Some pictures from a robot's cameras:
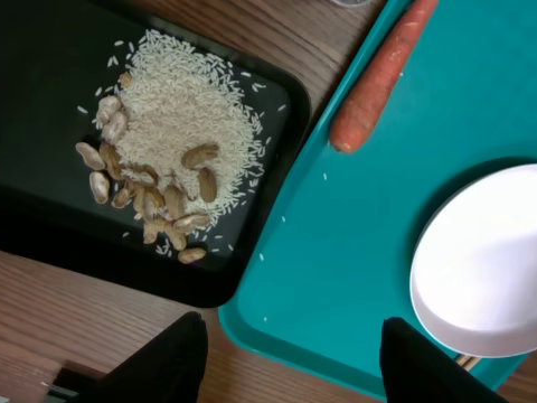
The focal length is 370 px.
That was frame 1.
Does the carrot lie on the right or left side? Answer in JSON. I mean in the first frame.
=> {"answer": "right"}
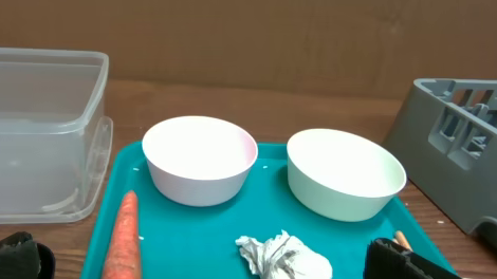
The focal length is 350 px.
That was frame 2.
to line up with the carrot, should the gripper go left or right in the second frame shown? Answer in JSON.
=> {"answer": "left"}
